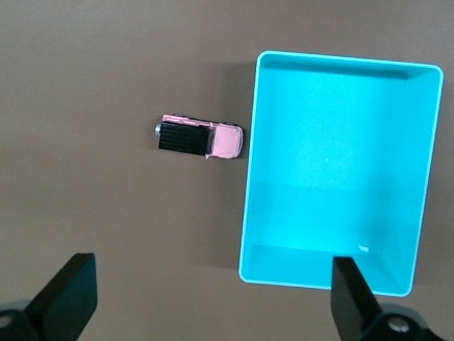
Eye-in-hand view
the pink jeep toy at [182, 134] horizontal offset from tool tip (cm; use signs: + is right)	-7.5
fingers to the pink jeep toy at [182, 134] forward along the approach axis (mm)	434
